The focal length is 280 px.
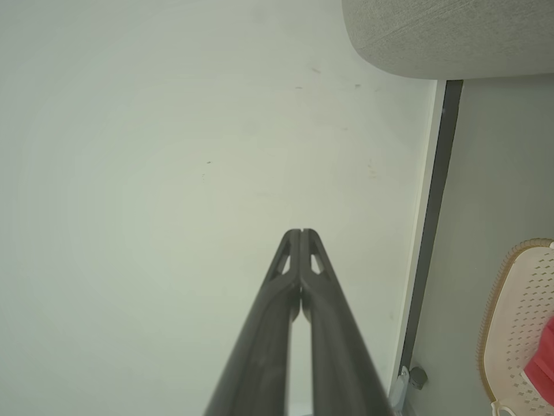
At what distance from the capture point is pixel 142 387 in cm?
90.5

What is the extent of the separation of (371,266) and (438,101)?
1.440 feet

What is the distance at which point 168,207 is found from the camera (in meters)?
0.69

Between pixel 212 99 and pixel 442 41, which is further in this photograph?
pixel 212 99

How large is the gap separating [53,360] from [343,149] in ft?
3.31

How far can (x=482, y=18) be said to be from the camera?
0.627ft

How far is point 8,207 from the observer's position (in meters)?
0.68

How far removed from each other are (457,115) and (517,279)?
0.42m

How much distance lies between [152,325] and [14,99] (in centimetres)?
59.6

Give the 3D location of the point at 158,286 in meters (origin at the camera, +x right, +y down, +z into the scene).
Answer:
(-0.304, 0.206, 0.766)

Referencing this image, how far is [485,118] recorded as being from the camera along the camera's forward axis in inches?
21.46

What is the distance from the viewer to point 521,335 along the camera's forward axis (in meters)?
0.38

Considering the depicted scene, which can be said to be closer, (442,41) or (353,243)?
(442,41)

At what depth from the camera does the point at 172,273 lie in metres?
0.75

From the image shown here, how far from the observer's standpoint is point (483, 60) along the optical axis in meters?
0.26

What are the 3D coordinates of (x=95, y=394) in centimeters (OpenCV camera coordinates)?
(-57.6, 59.0, 90.9)

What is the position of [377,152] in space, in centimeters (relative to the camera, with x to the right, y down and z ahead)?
(23.3, -13.0, 64.6)

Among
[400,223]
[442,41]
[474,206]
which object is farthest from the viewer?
[400,223]

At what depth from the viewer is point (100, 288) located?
0.76 m

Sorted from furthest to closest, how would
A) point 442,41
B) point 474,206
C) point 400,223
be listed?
point 400,223
point 474,206
point 442,41

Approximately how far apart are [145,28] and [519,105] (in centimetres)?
68.9

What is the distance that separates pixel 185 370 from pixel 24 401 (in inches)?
21.09

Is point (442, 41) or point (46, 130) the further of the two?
point (46, 130)
